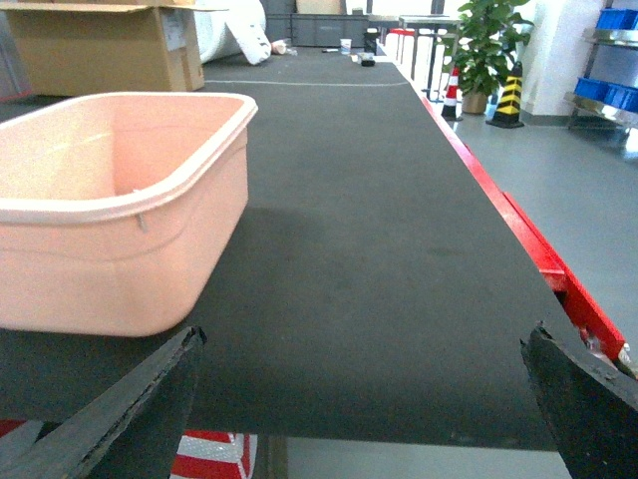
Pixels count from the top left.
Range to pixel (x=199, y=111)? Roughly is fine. around 0.51 m
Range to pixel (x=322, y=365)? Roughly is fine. around 0.34 m
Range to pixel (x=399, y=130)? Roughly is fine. around 0.95 m
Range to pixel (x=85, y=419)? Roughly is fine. around 0.07 m
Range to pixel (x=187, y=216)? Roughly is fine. around 0.31 m
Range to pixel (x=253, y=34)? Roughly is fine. around 1.92 m
